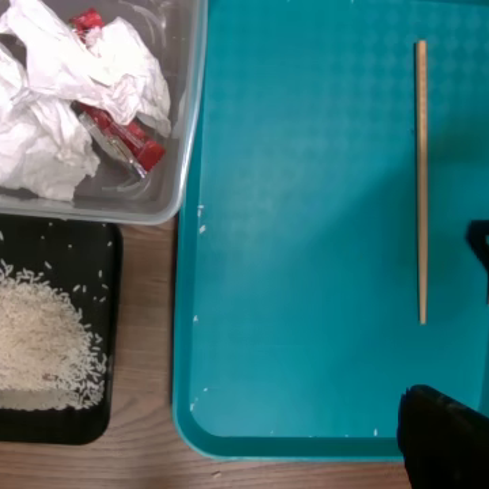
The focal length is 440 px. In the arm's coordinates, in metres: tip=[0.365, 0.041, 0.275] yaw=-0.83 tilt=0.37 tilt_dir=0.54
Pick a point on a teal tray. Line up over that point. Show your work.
Teal tray: at (304, 347)
Spot straight below the gripper: (163, 255)
Gap right in the image ≈ 0.126 m
Gap up in the image ≈ -0.081 m
Image right, in the arm's axes = (cos(yaw), sin(yaw)) = (cos(-0.83), sin(-0.83)) = (0.675, -0.738)
Image up, in the arm's axes = (-sin(yaw), cos(yaw)) = (0.738, 0.675)
Move = gap right × image right + gap up × image up = 0.126 × (0.675, -0.738) + (-0.081) × (0.738, 0.675) = (0.025, -0.148) m
New position = tip + move = (0.365, 0.041) + (0.025, -0.148) = (0.390, -0.107) m
Length of the move = √(0.025² + (-0.148)²) = 0.150 m
Already lined up (within 0.02 m)? 0.150 ≥ 0.02, so no
